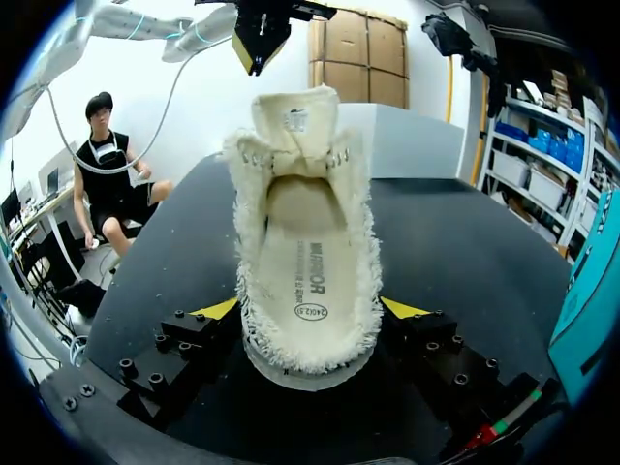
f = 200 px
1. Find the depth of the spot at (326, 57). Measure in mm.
Approx. 1026 mm.
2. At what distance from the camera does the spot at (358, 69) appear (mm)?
Approx. 1106 mm.
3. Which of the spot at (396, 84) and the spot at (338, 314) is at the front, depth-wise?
The spot at (338, 314).
